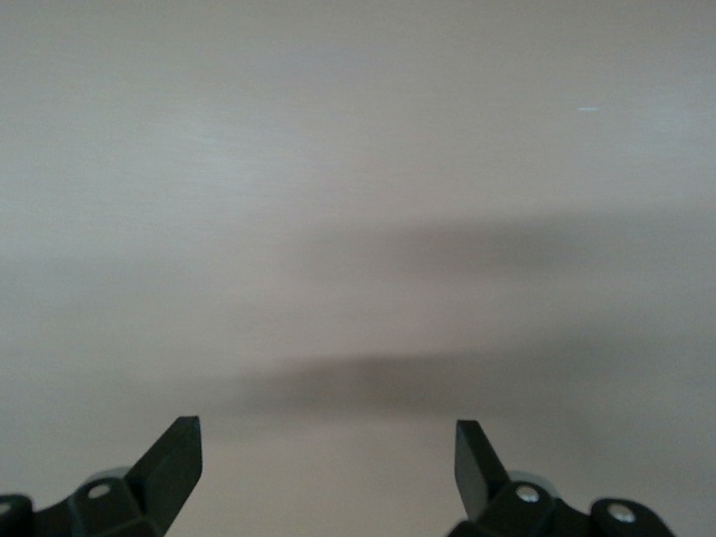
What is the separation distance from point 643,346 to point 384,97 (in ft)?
0.615

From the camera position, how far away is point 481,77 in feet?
0.684

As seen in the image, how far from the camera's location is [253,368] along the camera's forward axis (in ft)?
0.783

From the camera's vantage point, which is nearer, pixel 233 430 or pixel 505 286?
pixel 505 286

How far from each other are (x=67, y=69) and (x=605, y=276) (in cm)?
29.4

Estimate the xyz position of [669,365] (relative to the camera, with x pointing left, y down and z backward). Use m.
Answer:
(-0.165, 0.051, -0.229)

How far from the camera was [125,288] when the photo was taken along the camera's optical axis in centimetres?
23.4

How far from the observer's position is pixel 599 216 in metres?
0.217

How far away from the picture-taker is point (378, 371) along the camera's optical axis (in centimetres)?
23.6

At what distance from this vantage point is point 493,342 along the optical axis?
23.1cm

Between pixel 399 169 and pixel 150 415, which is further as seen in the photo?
pixel 150 415

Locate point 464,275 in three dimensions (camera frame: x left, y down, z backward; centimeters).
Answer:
(-5.4, 0.3, -22.5)

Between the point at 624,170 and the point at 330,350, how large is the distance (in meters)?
0.176

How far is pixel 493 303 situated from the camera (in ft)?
0.745

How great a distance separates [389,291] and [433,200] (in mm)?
52

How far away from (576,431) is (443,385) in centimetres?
7.9

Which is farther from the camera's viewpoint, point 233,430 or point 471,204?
point 233,430

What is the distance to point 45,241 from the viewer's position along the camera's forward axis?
23.2 centimetres

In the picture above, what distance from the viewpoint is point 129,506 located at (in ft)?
0.333

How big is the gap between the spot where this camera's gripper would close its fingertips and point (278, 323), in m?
0.084

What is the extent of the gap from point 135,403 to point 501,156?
0.790 ft

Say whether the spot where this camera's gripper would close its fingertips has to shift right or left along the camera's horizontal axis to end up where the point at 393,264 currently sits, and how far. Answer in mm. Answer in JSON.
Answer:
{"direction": "right", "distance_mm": 28}

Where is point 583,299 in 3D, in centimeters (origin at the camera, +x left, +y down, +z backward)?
(-11.6, 1.5, -22.5)

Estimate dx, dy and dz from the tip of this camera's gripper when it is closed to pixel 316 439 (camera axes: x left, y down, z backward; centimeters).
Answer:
(1.5, 3.6, -8.0)

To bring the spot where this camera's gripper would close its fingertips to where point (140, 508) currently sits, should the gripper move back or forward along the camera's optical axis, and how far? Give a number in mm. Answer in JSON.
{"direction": "back", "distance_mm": 54}
